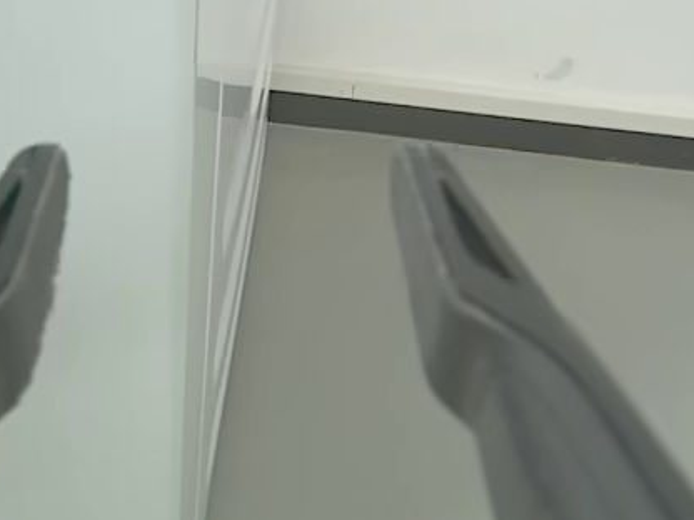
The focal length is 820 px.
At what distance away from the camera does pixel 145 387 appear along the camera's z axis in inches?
12.14

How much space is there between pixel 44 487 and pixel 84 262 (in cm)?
14.8

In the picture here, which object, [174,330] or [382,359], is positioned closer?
[174,330]

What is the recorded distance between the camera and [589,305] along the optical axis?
2.605 ft

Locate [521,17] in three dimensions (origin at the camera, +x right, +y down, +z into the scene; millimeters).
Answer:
(175, -244, 832)

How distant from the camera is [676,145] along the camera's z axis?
92.8 centimetres

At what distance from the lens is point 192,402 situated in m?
0.34

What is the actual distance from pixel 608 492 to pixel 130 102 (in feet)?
0.57

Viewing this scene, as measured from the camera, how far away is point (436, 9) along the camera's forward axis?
83.0 cm

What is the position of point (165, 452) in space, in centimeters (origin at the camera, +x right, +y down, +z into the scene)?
(-7.3, 7.7, 33.7)

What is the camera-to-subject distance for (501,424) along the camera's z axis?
0.280ft

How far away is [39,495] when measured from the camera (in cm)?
36.6

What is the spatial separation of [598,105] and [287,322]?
412 millimetres

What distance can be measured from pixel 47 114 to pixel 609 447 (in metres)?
0.19

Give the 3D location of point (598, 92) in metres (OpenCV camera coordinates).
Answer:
(0.261, -0.178, 0.891)

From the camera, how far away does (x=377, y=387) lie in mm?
698

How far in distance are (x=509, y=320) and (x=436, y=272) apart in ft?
0.04

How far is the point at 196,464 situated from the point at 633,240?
1.924 ft

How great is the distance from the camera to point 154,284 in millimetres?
268
